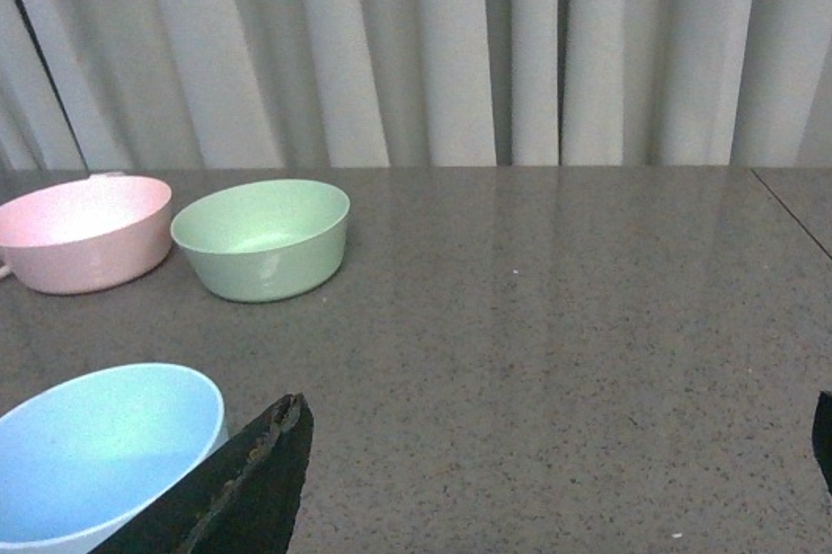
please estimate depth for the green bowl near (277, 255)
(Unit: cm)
38.3
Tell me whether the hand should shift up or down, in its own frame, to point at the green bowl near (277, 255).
down
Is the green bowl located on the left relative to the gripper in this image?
yes
